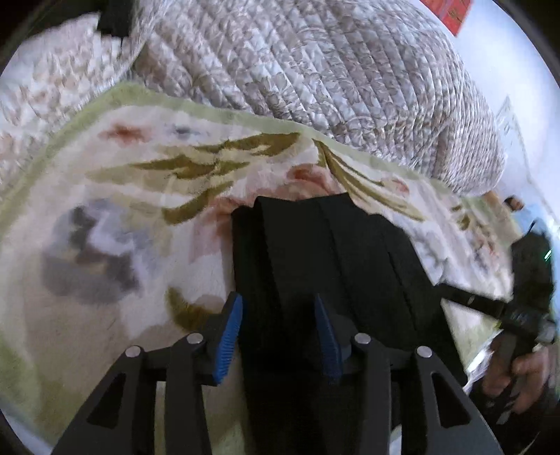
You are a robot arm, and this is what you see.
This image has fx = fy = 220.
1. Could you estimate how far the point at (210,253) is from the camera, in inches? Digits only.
6.2
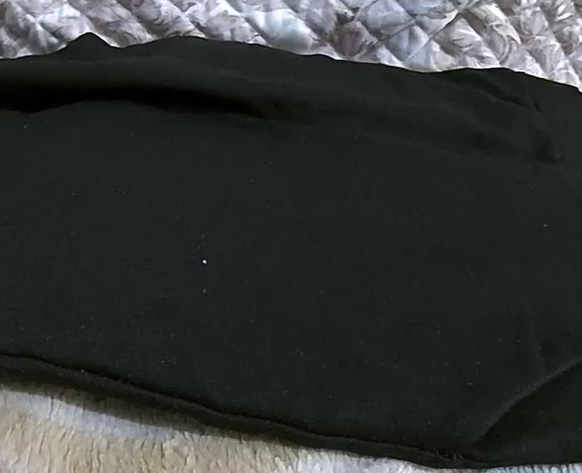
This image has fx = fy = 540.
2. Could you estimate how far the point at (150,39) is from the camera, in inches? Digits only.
17.5
